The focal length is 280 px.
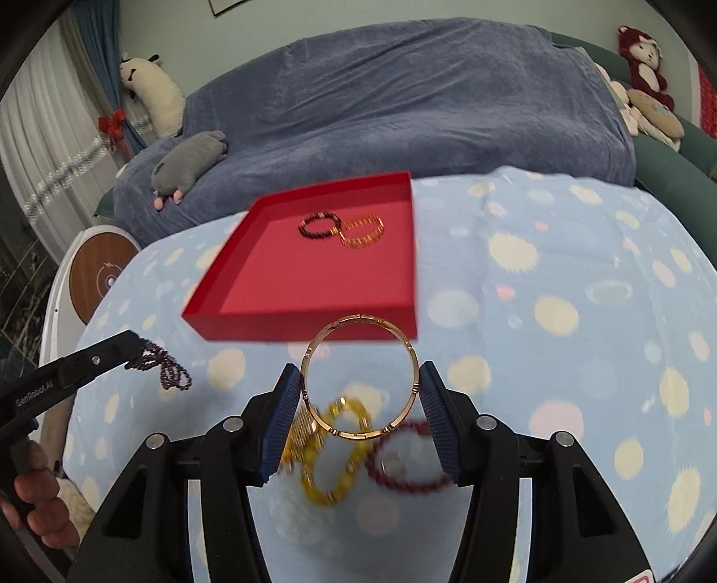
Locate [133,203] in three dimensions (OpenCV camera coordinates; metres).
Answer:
(-1.039, -0.451, 0.897)

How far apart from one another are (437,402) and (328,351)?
0.531 feet

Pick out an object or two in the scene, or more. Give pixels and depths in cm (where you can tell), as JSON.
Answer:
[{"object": "round white-and-wood stool", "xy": [96, 273]}, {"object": "red bead bracelet", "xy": [410, 462]}, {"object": "orange-gold bracelet", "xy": [363, 230]}, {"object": "dark bead bracelet", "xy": [319, 226]}, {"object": "yellow bead bracelet", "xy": [334, 453]}, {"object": "red tray", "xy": [251, 327], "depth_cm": 24.8}]

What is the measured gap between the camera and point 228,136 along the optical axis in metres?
1.16

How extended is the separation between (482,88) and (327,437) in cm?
125.8

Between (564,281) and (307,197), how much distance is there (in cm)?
36.2

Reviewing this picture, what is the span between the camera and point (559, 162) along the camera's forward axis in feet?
2.15

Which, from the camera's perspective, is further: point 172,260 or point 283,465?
point 172,260

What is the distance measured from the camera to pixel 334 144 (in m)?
0.81

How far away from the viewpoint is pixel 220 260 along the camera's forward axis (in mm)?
319

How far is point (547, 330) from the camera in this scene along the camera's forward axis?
0.666 feet

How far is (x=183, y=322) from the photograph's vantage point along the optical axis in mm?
324

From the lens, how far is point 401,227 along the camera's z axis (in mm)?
342

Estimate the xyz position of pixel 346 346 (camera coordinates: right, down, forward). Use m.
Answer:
(-0.012, 0.040, 0.244)

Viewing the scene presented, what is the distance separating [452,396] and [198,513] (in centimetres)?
23.7

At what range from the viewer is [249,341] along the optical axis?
271 mm

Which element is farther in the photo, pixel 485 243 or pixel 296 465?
pixel 485 243

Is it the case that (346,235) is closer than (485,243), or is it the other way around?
(485,243)
